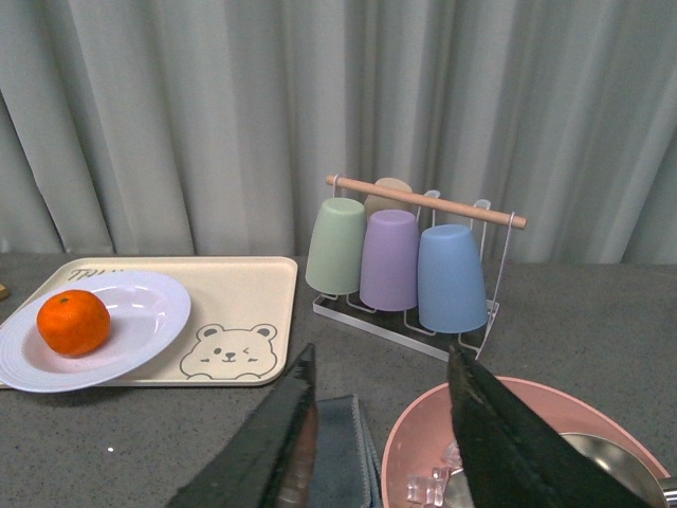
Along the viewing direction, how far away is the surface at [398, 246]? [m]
0.477 meters

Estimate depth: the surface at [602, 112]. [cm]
63.2 centimeters

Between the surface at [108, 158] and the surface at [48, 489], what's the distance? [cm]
47.8 centimeters

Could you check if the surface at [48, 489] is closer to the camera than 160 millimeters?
nope

